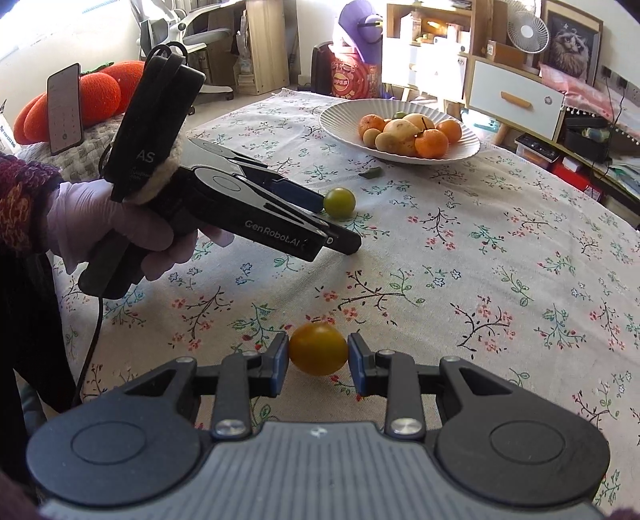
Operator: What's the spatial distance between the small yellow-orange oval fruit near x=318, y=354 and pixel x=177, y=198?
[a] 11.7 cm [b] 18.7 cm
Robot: a
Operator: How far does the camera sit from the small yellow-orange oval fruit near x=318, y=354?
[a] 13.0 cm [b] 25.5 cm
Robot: a
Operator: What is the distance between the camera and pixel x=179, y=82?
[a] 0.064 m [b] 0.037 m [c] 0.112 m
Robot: c
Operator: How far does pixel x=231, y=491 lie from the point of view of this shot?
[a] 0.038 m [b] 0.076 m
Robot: a
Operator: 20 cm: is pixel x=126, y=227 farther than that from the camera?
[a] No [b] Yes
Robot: a
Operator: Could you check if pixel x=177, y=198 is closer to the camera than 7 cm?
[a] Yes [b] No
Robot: b
